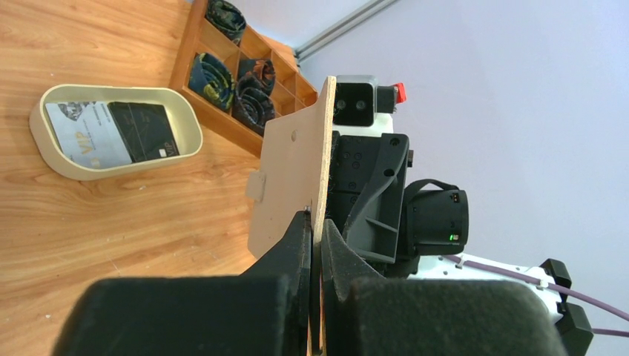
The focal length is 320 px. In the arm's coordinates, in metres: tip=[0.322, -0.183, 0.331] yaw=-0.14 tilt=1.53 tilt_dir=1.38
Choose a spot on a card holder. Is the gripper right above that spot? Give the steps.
Card holder: at (291, 174)
Going straight down, the gripper lands at: (61, 314)
Offset right in the picture ≈ -0.005 m, after correcting for the viewing angle (in raw pixels, the point is right of the landing spot)
Offset up in the picture ≈ 0.033 m
Picture right, in the arm's axes = (cos(yaw), sin(yaw)) = (cos(-0.14), sin(-0.14)) = (0.990, -0.140)
Picture up, in the arm's axes = (-sin(yaw), cos(yaw)) = (0.140, 0.990)
Move = offset right × picture right + offset up × picture up = -0.005 × (0.990, -0.140) + 0.033 × (0.140, 0.990) = (0.000, 0.033) m
Goal = tip + move = (0.322, -0.183) + (0.000, 0.033) = (0.322, -0.150) m
Length of the move = √(0.000² + 0.033²) = 0.033 m
Lined up (within 0.02 m)? 0.033 ≥ 0.02, so no
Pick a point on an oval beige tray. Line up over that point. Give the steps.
Oval beige tray: at (127, 169)
Going straight down, the gripper lands at: (61, 314)
Offset right in the picture ≈ -0.012 m, after correcting for the viewing angle (in raw pixels, the point is right of the landing spot)
Offset up in the picture ≈ 0.158 m
Picture right, in the arm's axes = (cos(yaw), sin(yaw)) = (cos(-0.14), sin(-0.14)) = (0.990, -0.140)
Picture up, in the arm's axes = (-sin(yaw), cos(yaw)) = (0.140, 0.990)
Move = offset right × picture right + offset up × picture up = -0.012 × (0.990, -0.140) + 0.158 × (0.140, 0.990) = (0.010, 0.158) m
Goal = tip + move = (0.322, -0.183) + (0.010, 0.158) = (0.332, -0.025) m
Length of the move = √(0.010² + 0.158²) = 0.158 m
Already lined up (within 0.02 m)? 0.158 ≥ 0.02, so no
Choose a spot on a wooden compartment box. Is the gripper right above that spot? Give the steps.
Wooden compartment box: at (216, 114)
Going straight down, the gripper lands at: (61, 314)
Offset right in the picture ≈ 0.068 m
Offset up in the picture ≈ 0.317 m
Picture right, in the arm's axes = (cos(yaw), sin(yaw)) = (cos(-0.14), sin(-0.14)) = (0.990, -0.140)
Picture up, in the arm's axes = (-sin(yaw), cos(yaw)) = (0.140, 0.990)
Move = offset right × picture right + offset up × picture up = 0.068 × (0.990, -0.140) + 0.317 × (0.140, 0.990) = (0.112, 0.304) m
Goal = tip + move = (0.322, -0.183) + (0.112, 0.304) = (0.434, 0.121) m
Length of the move = √(0.112² + 0.304²) = 0.324 m
Lined up (within 0.02 m)? 0.324 ≥ 0.02, so no
